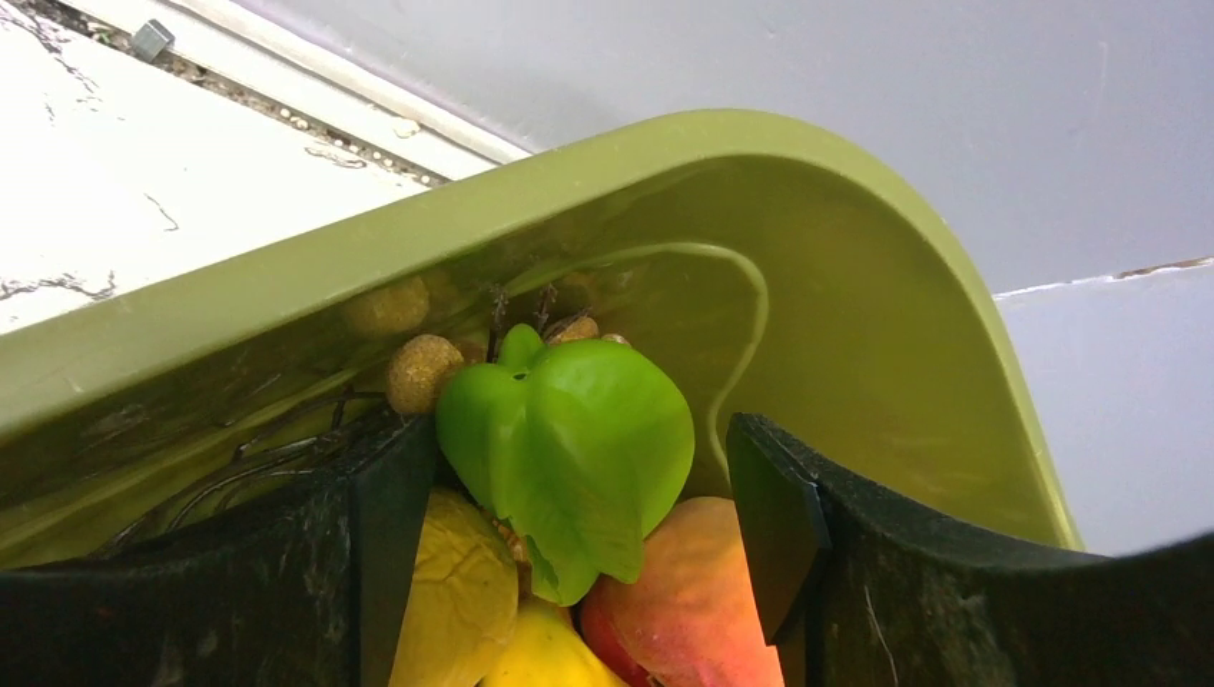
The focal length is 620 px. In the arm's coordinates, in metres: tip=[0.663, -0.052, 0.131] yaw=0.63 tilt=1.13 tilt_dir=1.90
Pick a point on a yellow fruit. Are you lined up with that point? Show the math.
Yellow fruit: pixel (461, 611)
Where the gripper would land, going straight down: (583, 424)
Error right in the image: about -0.022 m
Error up in the image: about -0.043 m
Image right, in the arm's axes = (cos(yaw), sin(yaw)) = (cos(0.63), sin(0.63)) = (0.808, 0.589)
Image up, in the arm's axes = (-sin(yaw), cos(yaw)) = (-0.589, 0.808)
Move = error right * image right + error up * image up = -0.022 * (0.808, 0.589) + (-0.043) * (-0.589, 0.808) = (0.008, -0.048) m
New position = tip + move = (0.663, -0.052) + (0.008, -0.048) = (0.671, -0.100) m
Length of the move = sqrt(0.008^2 + (-0.048)^2) = 0.049 m
Lined up (within 0.02 m)? 0.049 >= 0.02, so no
